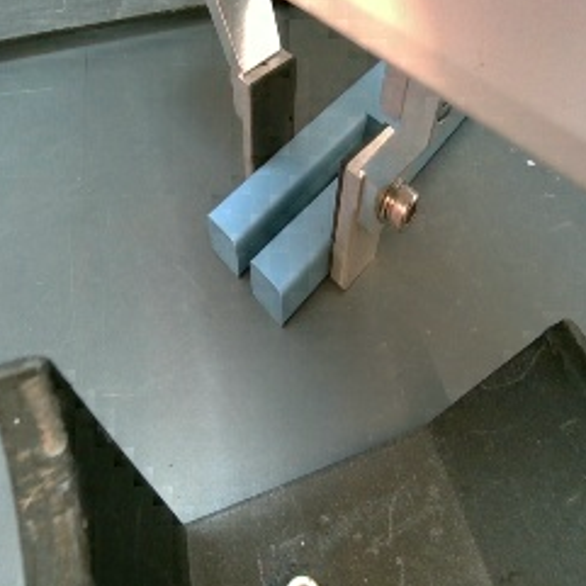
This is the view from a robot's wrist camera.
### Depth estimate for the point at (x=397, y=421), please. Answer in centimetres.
11.8 centimetres

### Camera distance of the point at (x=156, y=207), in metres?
0.157 metres

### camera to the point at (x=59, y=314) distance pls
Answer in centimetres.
13.3 centimetres

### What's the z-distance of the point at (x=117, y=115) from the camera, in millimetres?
185 millimetres

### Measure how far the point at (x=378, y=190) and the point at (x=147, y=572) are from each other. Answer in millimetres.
87 millimetres

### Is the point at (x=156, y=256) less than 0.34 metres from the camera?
Yes

